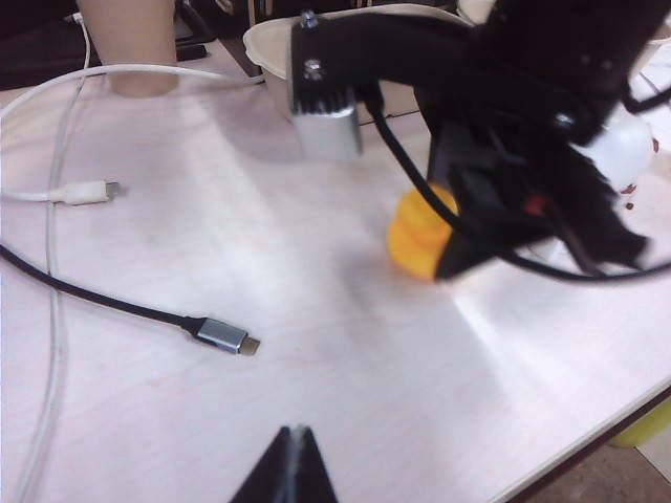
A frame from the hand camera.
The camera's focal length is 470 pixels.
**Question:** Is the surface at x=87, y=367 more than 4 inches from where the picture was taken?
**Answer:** yes

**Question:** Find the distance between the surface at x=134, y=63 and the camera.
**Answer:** roughly 358 millimetres

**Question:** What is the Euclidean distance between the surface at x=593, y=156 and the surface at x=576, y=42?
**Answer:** roughly 74 millimetres

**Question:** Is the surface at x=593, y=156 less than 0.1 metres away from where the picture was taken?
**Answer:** no

